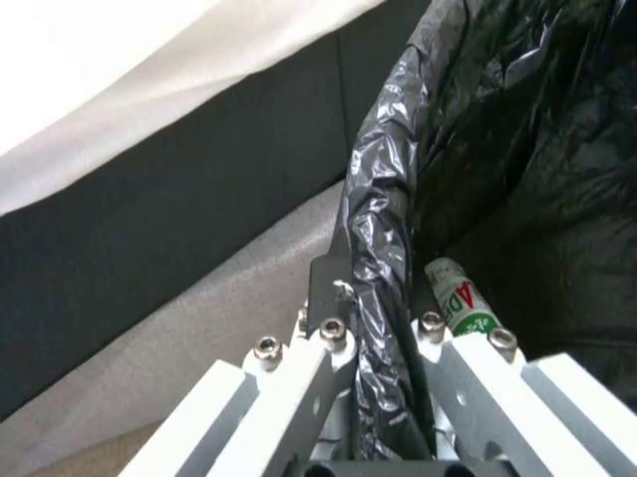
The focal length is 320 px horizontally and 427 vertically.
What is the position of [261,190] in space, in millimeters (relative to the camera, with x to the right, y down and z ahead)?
(-55, -38, 321)

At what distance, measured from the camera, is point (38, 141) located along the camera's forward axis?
0.169m

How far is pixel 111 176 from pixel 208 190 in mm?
76

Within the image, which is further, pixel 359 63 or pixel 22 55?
pixel 359 63

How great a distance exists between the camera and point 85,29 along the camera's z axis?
147 millimetres

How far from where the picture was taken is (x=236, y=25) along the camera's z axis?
22.1 centimetres

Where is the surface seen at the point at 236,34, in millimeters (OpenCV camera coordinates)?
(-56, -110, 225)

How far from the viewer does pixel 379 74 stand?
13.72 inches

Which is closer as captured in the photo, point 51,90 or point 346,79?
point 51,90

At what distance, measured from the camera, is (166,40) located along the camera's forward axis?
0.576 feet

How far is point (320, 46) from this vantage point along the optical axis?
0.290 metres

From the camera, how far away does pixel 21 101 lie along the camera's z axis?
0.482ft

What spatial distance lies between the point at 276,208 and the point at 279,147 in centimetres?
5.1

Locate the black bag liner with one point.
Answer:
(378,218)

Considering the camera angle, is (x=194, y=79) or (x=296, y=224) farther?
(x=296, y=224)

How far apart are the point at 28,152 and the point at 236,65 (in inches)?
5.17

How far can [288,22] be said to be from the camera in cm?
24.5

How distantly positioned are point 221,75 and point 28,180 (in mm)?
128
